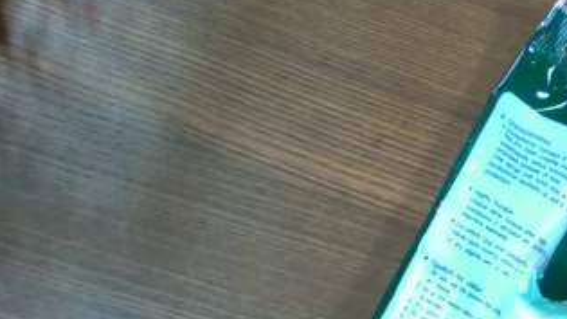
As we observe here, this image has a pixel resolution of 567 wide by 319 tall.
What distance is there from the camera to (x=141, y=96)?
0.264m

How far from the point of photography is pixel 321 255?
250 millimetres

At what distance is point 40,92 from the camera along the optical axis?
0.880ft

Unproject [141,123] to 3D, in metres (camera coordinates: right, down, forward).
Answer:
(-0.061, -0.016, 0.263)

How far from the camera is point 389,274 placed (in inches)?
9.71

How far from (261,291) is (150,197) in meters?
0.063

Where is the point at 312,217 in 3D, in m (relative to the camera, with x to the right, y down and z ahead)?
(0.013, 0.025, 0.252)

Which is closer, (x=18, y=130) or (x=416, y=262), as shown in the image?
(x=416, y=262)

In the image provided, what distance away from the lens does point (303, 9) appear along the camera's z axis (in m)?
0.262

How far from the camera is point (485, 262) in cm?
22.6

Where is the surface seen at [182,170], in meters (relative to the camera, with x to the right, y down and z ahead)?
(-0.043, 0.005, 0.259)

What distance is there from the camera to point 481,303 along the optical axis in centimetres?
22.3

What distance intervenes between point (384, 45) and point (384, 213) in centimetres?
7.4

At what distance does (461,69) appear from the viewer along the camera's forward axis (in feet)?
0.828

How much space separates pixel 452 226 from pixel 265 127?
0.296 feet

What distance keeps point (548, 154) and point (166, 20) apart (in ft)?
0.574

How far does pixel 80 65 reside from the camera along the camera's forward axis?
0.879 ft

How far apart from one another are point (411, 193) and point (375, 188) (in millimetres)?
16

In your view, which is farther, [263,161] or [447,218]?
[263,161]

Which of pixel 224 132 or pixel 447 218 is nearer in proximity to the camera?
pixel 447 218

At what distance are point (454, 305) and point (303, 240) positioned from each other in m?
0.068
